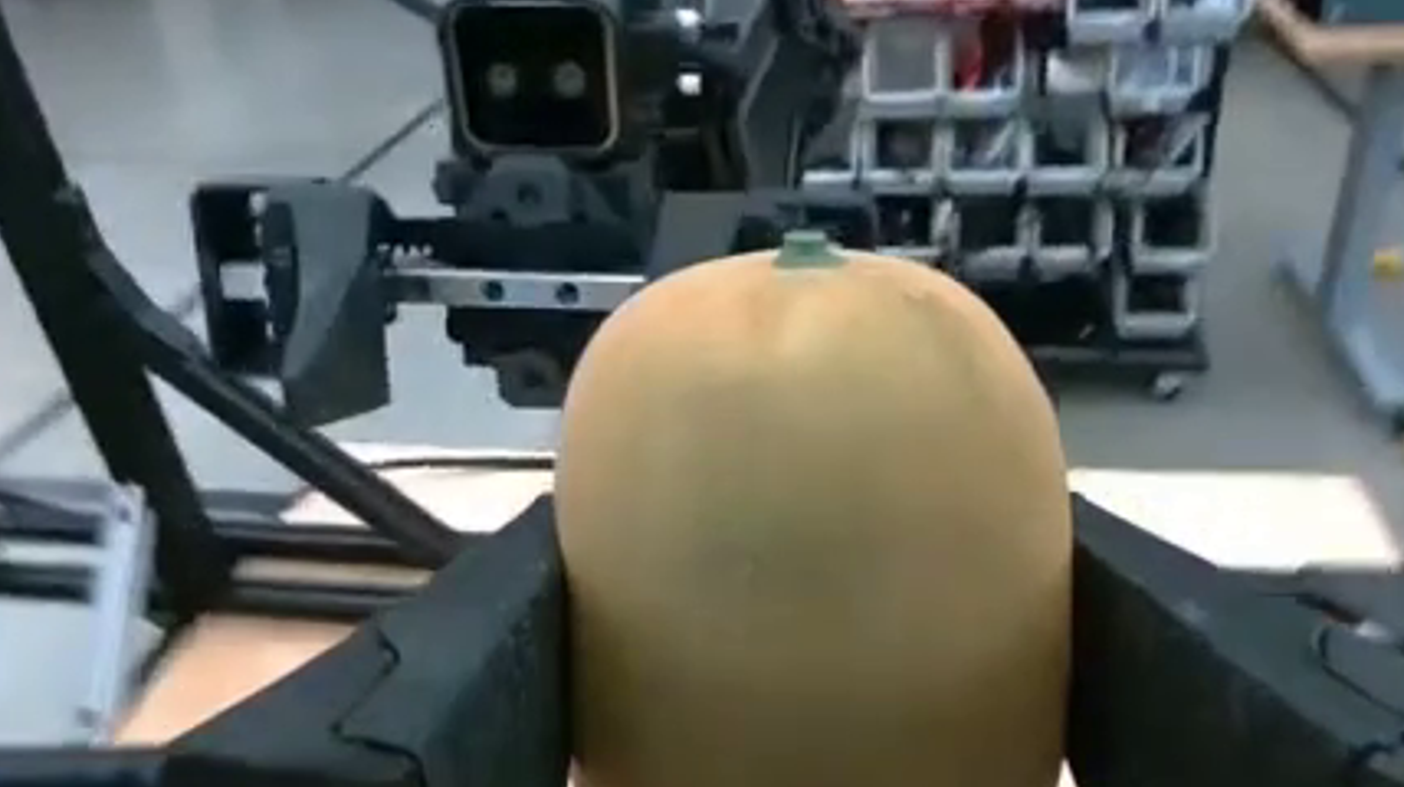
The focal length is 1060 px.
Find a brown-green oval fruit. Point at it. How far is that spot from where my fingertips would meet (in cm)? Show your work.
Where the fingertips would meet: at (801, 532), depth: about 10.9 cm
Brown-green oval fruit: at (808, 575), depth: about 7.9 cm
Ahead = object depth - fingertip depth = 7.9 - 10.9 = -3.0 cm
Right of the fingertips: about -0.2 cm
Down from the fingertips: about -0.2 cm
Straight-line distance = sqrt(ahead^2 + right^2 + down^2) = sqrt((-3.0)^2 + (-0.2)^2 + (-0.2)^2) = 3.0 cm
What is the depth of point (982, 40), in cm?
207.0
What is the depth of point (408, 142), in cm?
402.1
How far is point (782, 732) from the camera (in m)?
0.080
